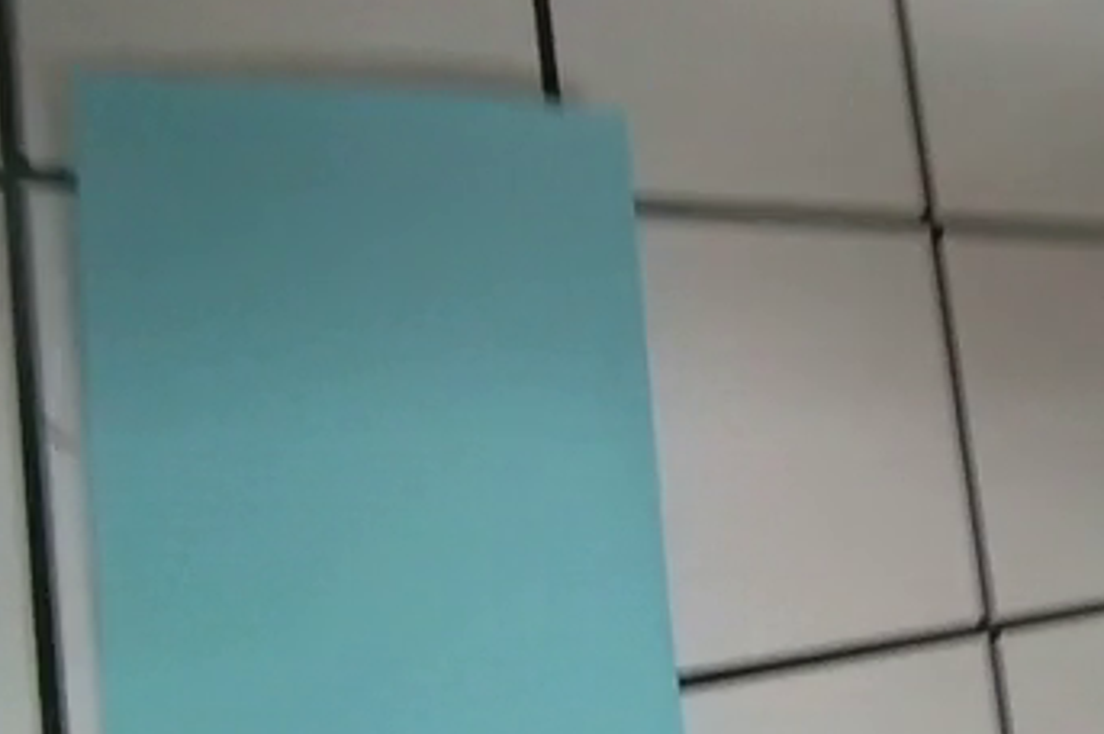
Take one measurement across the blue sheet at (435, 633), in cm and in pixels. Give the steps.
Real span ≈ 10.3 cm
Opposite edges: (100, 665), (664, 612)
Apparent span = √((664 − 100)² + (665 − 612)²) = 566 px
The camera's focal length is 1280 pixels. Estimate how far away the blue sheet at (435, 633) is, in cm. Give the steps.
Distance = focal length × real span ÷ apparent span = 1280 × 10.3 ÷ 566 = 23.3 cm
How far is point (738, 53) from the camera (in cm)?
29.1
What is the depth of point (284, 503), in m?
0.223
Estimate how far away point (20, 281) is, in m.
0.206
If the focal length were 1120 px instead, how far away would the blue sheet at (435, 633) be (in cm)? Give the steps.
Distance = focal length × real span ÷ apparent span = 1120 × 10.3 ÷ 566 = 20.4 cm
